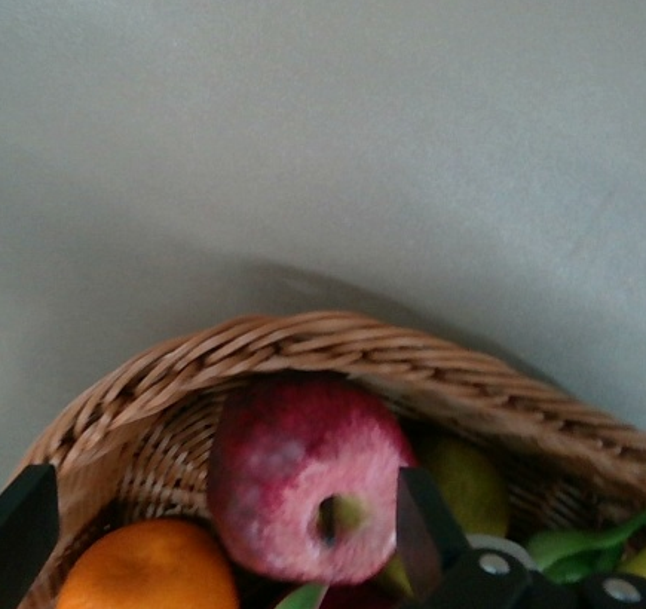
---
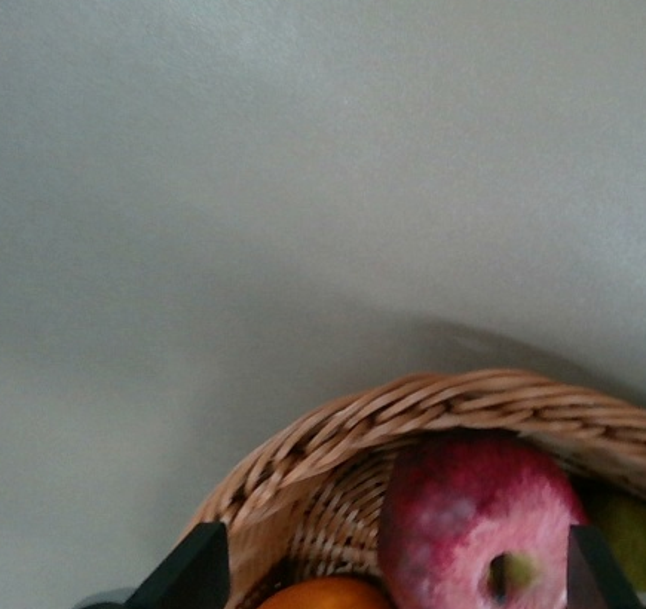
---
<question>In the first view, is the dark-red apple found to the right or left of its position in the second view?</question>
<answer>left</answer>
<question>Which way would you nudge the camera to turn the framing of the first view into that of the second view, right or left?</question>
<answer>left</answer>
